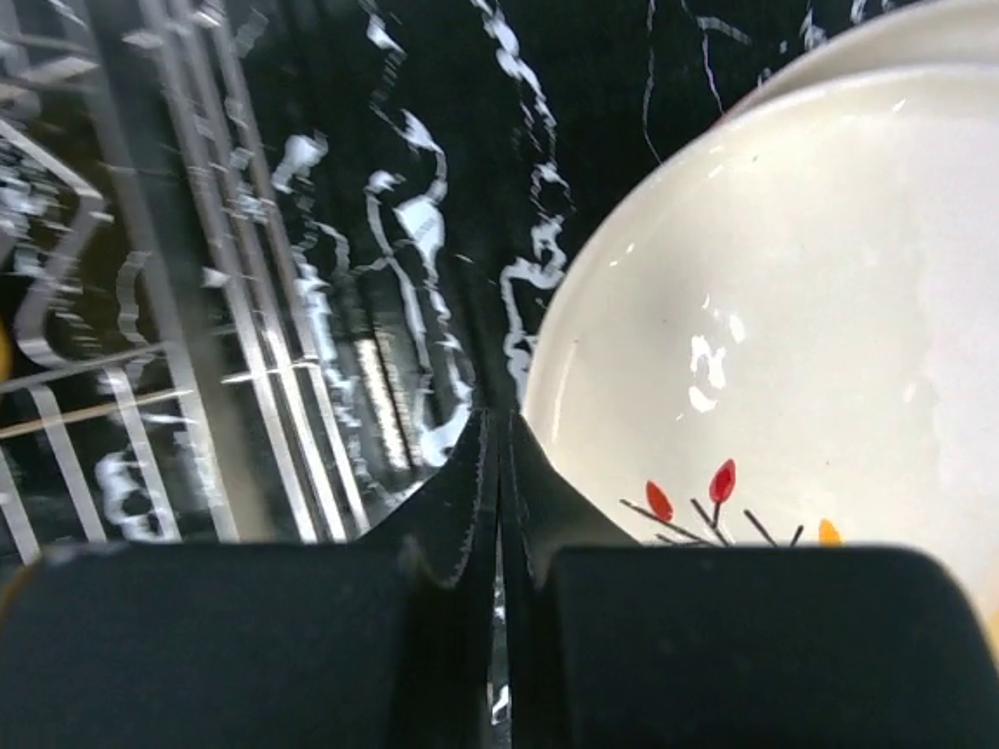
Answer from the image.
the cream plate located at <987, 25> side relative to gripper (left/right):
Right
forward gap from the gripper tips along the tool axis to the cream plate located at <987, 25>:
10 cm
the dish rack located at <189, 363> lateral displacement relative to the gripper:
Left by 12 cm
the dish rack approach-axis distance ahead of gripper:
7 cm
